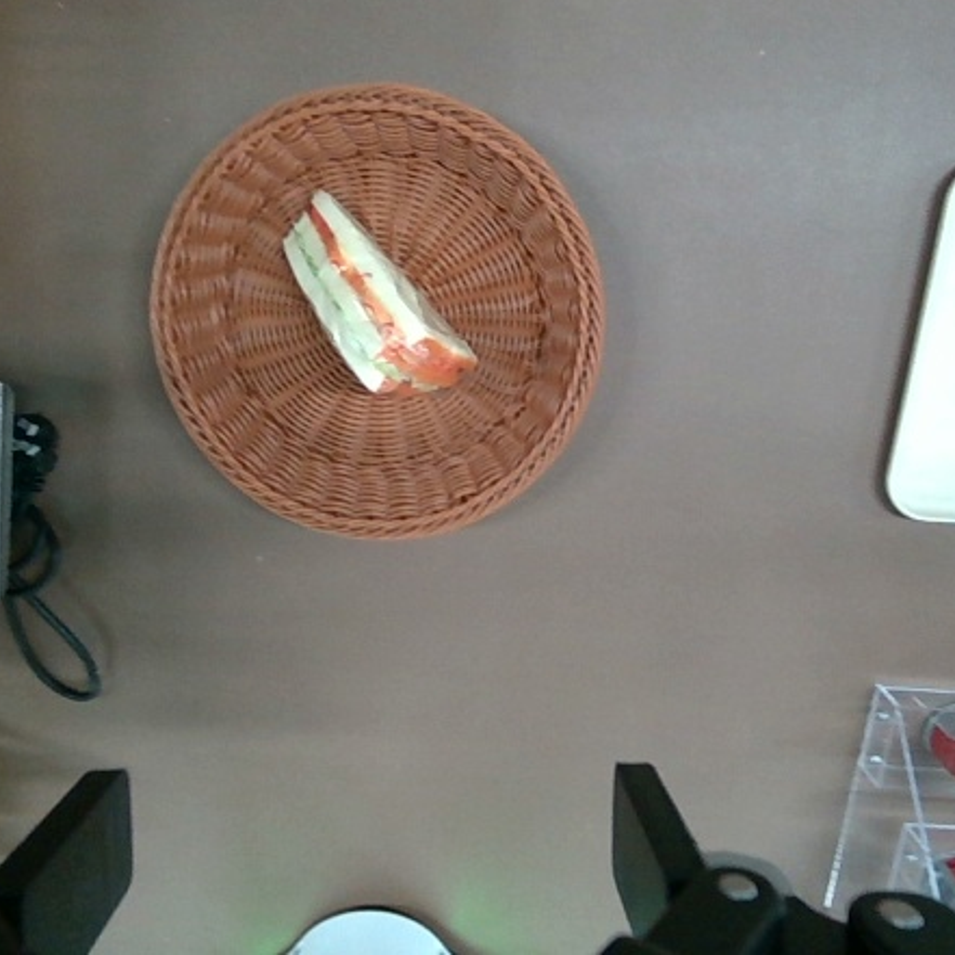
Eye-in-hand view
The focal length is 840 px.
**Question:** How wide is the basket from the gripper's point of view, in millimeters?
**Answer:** Approx. 296 mm

